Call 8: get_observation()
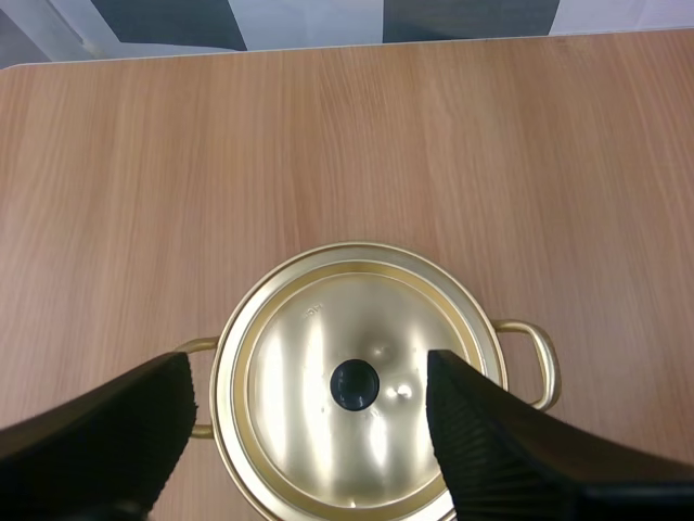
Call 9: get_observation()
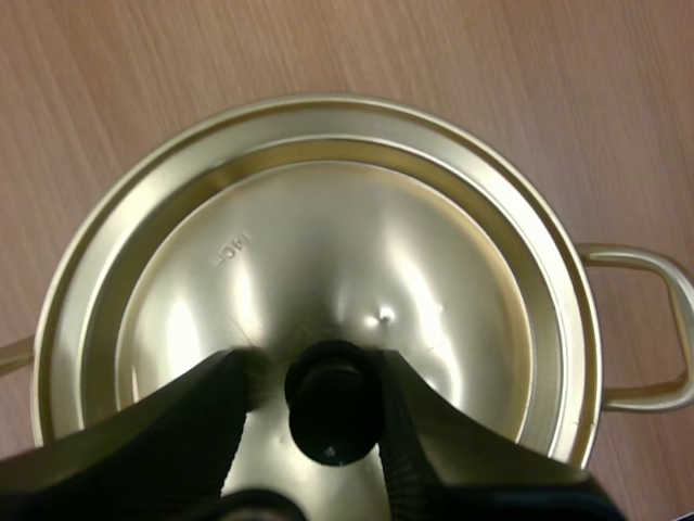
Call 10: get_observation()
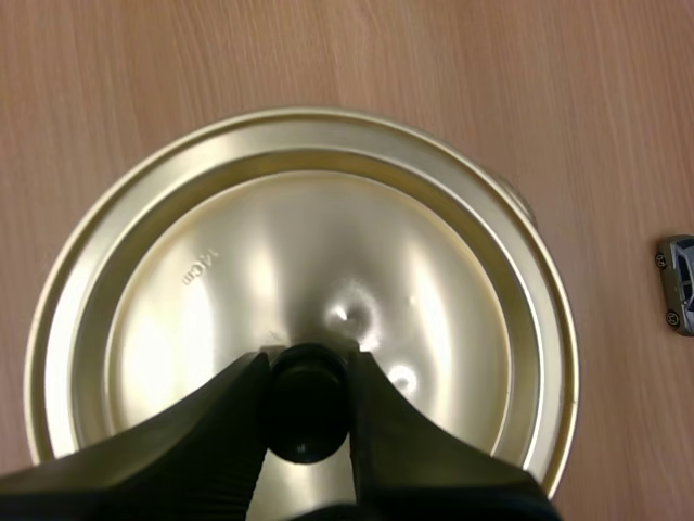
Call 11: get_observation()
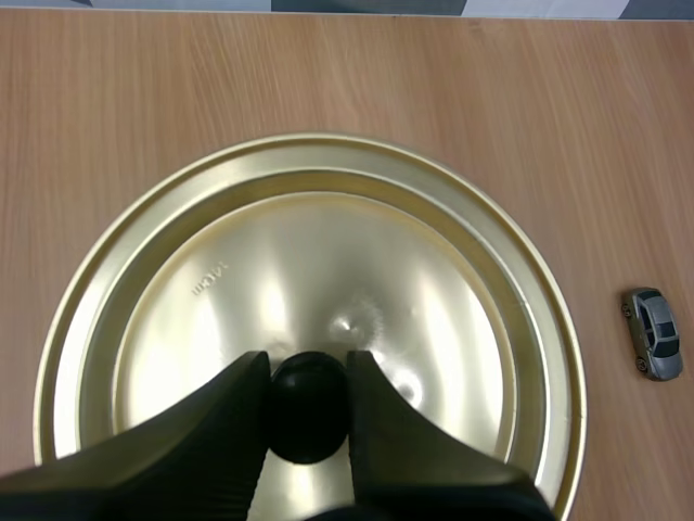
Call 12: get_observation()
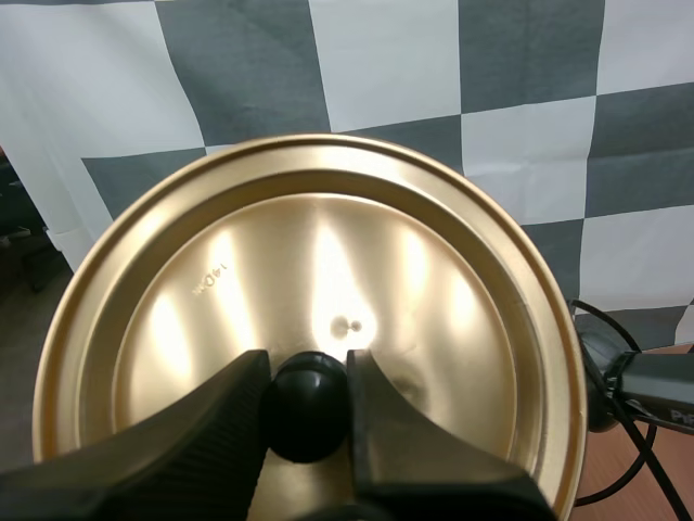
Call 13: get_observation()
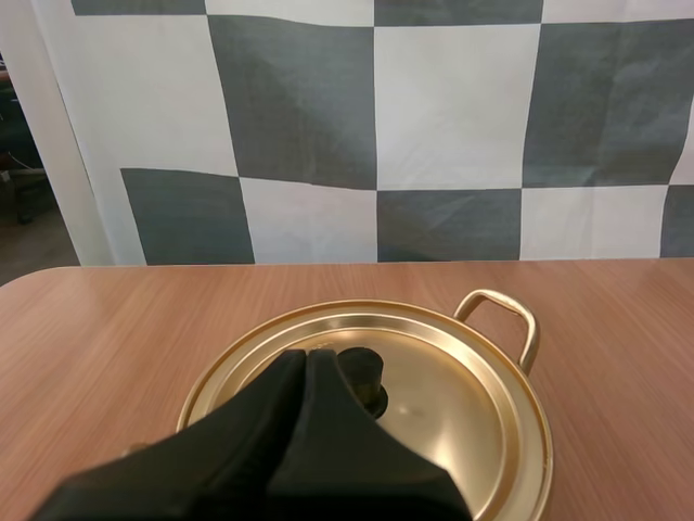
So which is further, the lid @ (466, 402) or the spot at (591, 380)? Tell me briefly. The spot at (591, 380) is further away.
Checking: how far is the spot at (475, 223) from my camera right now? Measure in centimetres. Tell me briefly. Maybe 46 centimetres.
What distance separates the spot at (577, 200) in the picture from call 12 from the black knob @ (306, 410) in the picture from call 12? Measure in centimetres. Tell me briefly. Somewhere around 54 centimetres.
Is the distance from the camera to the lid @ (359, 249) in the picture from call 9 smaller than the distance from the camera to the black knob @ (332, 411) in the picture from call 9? Nope.
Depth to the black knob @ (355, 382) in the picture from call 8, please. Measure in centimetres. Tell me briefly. Looks like 24 centimetres.
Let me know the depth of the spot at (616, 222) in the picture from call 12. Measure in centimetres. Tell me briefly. Somewhere near 55 centimetres.
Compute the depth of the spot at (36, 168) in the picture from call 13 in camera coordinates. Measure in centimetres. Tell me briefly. 276 centimetres or so.
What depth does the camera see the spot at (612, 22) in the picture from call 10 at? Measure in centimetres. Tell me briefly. Somewhere near 30 centimetres.
